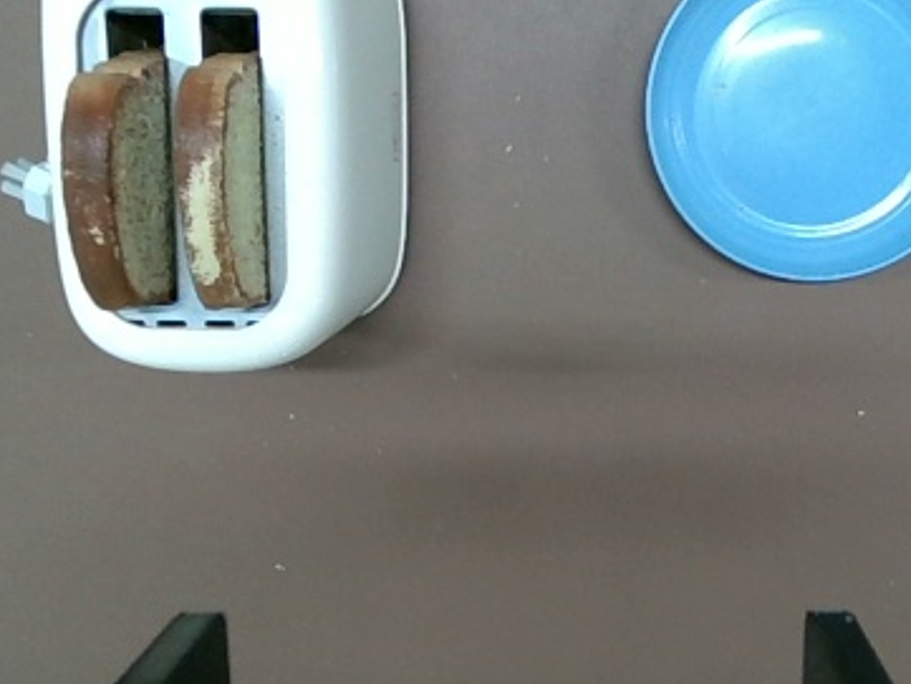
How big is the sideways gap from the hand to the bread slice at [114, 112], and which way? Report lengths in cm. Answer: left by 17.0 cm
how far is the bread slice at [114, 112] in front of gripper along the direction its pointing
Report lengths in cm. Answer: 22.2 cm
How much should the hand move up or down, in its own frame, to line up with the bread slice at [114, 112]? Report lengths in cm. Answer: up by 10.2 cm
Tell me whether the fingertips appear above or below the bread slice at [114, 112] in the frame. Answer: below
